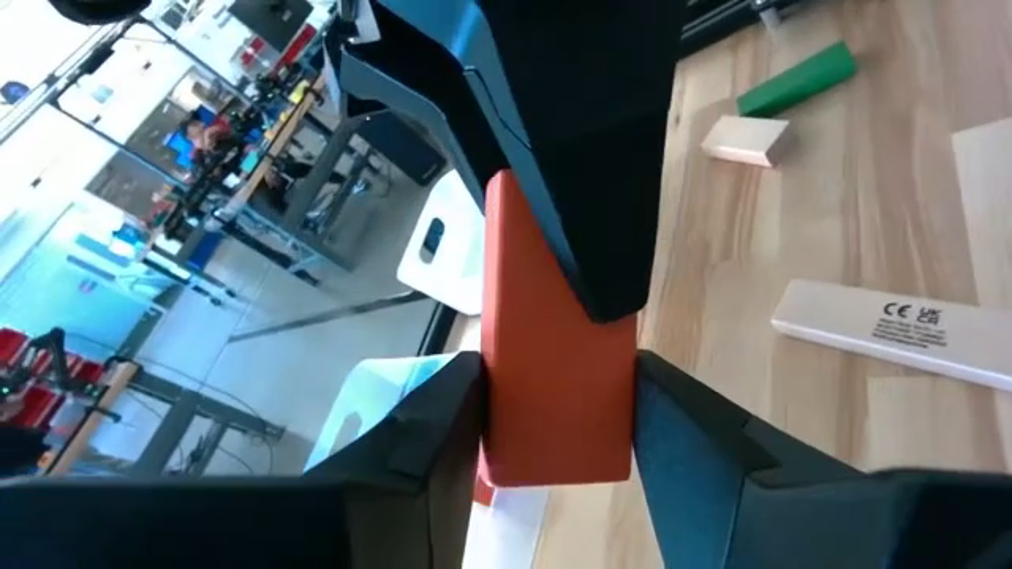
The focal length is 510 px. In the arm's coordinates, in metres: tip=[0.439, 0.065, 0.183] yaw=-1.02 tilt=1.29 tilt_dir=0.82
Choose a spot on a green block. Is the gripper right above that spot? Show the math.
Green block: pixel (827, 68)
Going straight down, the gripper lands at: (557, 378)
Gap right in the image ≈ 0.132 m
Gap up in the image ≈ 0.301 m
Image right, in the arm's axes = (cos(yaw), sin(yaw)) = (cos(-1.02), sin(-1.02)) = (0.523, -0.852)
Image up, in the arm's axes = (-sin(yaw), cos(yaw)) = (0.852, 0.523)
Move = gap right × image right + gap up × image up = 0.132 × (0.523, -0.852) + 0.301 × (0.852, 0.523) = (0.325, 0.045) m
Target = tip + move = (0.439, 0.065) + (0.325, 0.045) = (0.764, 0.110) m
Length of the move = √(0.325² + 0.045²) = 0.328 m
Lined up (within 0.02 m)? 0.328 ≥ 0.02, so no
